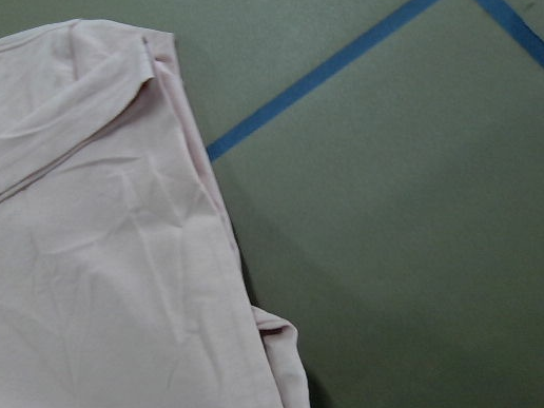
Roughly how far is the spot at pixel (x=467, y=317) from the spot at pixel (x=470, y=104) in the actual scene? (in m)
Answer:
0.104 m
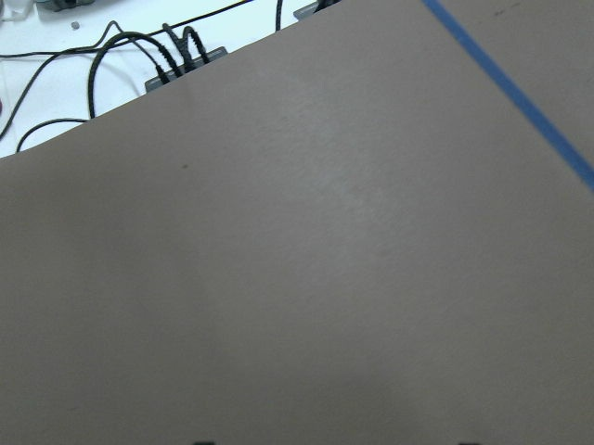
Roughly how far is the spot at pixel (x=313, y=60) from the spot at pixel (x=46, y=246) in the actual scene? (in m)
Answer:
0.227 m
